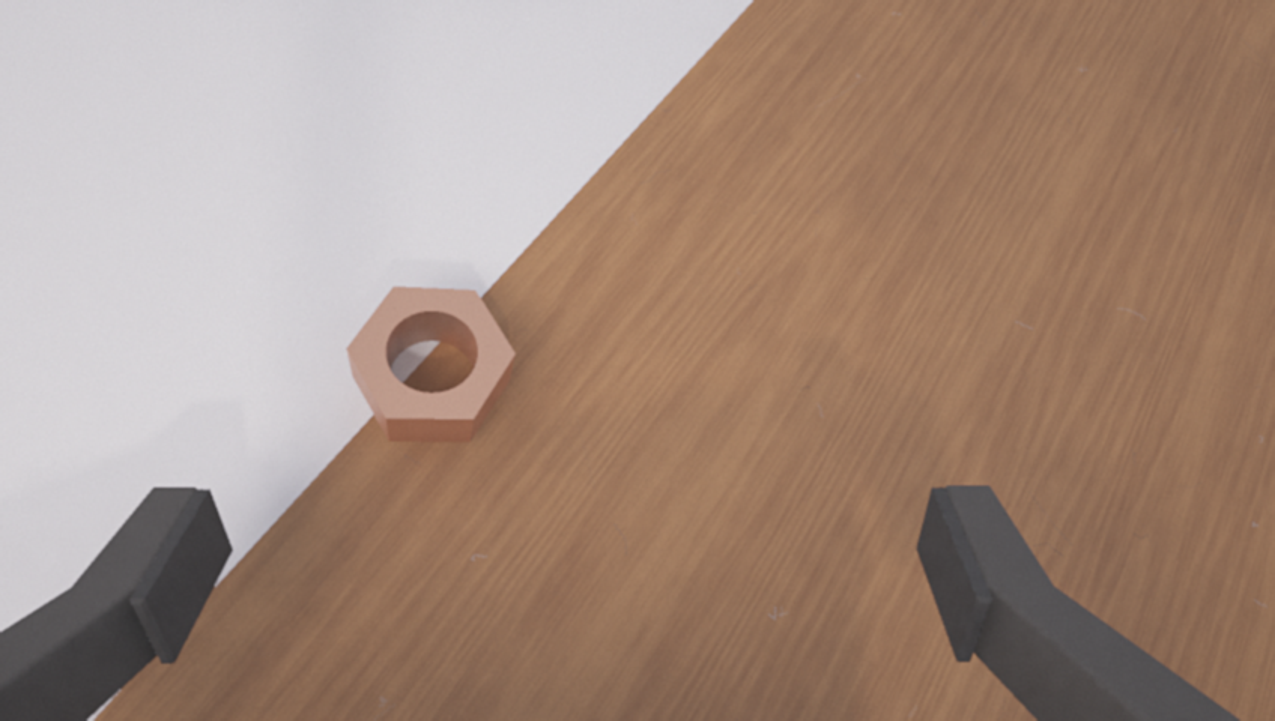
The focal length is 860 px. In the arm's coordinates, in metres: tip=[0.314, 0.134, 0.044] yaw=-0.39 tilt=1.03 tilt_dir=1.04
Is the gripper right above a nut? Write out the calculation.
Nut: at (421, 325)
Going straight down, the gripper lands at: (548, 556)
Gap right in the image ≈ -0.027 m
Gap up in the image ≈ 0.041 m
Image right, in the arm's axes = (cos(yaw), sin(yaw)) = (cos(-0.39), sin(-0.39)) = (0.925, -0.380)
Image up, in the arm's axes = (-sin(yaw), cos(yaw)) = (0.380, 0.925)
Move = gap right * image right + gap up * image up = -0.027 * (0.925, -0.380) + 0.041 * (0.380, 0.925) = (-0.009, 0.048) m
Target = tip + move = (0.314, 0.134) + (-0.009, 0.048) = (0.305, 0.182) m
Length of the move = sqrt((-0.009)^2 + 0.048^2) = 0.049 m
Lined up (within 0.02 m)? 0.049 >= 0.02, so no
